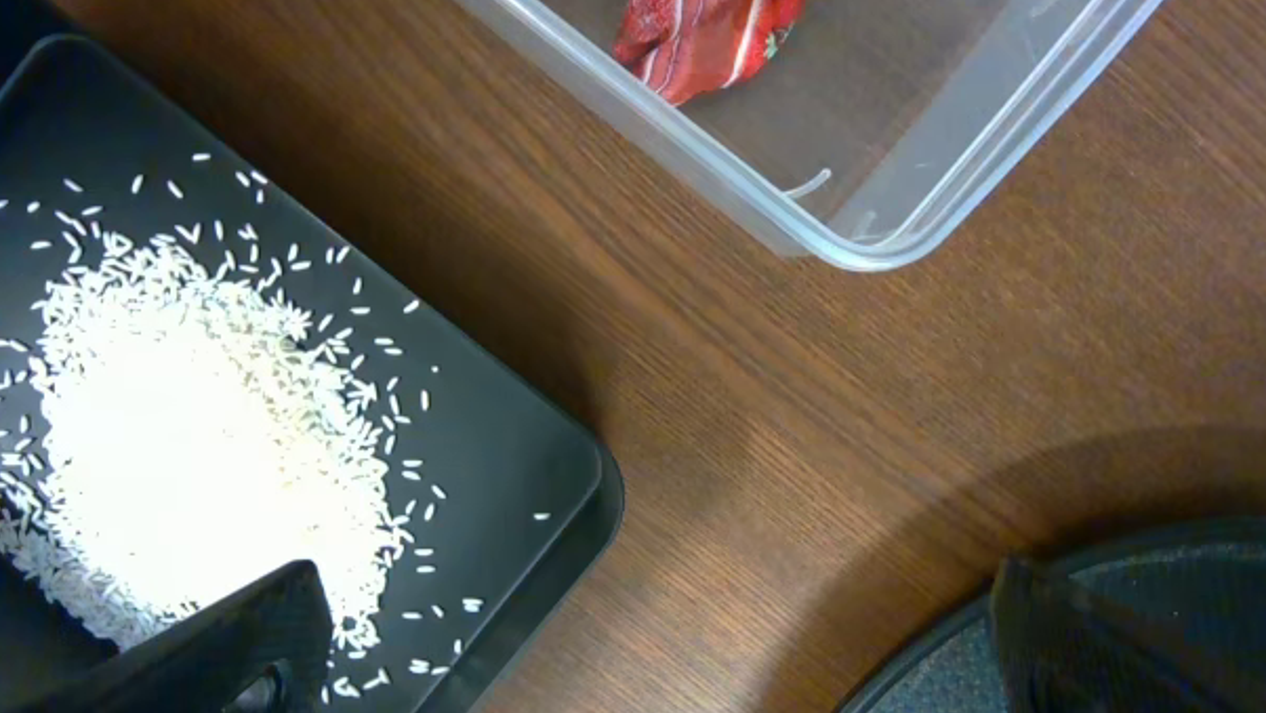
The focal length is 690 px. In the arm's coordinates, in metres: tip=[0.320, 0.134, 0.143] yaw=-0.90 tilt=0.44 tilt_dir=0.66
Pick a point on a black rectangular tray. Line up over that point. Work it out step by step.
Black rectangular tray: pixel (85, 127)
Going straight down, the gripper lands at: (661, 438)
Gap right in the picture ≈ -0.202 m
Gap up in the picture ≈ 0.108 m
Picture right, in the arm's axes = (cos(yaw), sin(yaw)) = (cos(-0.90), sin(-0.90)) = (0.622, -0.783)
Picture up, in the arm's axes = (-sin(yaw), cos(yaw)) = (0.783, 0.622)
Move = gap right * picture right + gap up * picture up = -0.202 * (0.622, -0.783) + 0.108 * (0.783, 0.622) = (-0.041, 0.225) m
New position = tip + move = (0.320, 0.134) + (-0.041, 0.225) = (0.279, 0.359) m
Length of the move = sqrt((-0.041)^2 + 0.225^2) = 0.229 m
Already lined up (within 0.02 m)? 0.229 >= 0.02, so no
